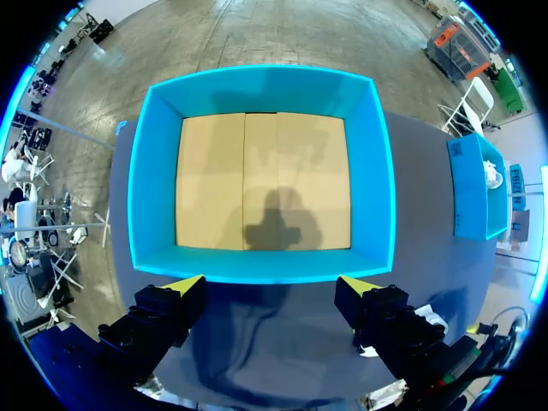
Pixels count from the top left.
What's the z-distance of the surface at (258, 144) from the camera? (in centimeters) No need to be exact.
34
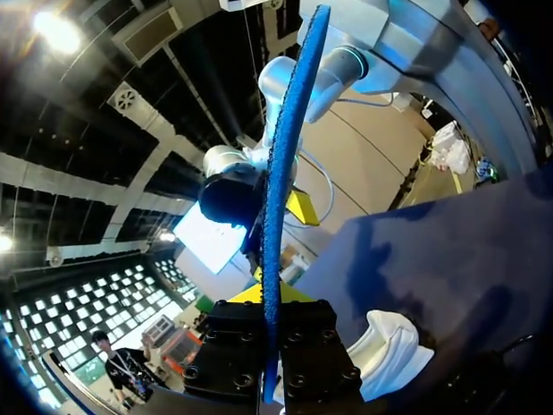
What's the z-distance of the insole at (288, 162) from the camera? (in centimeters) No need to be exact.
6
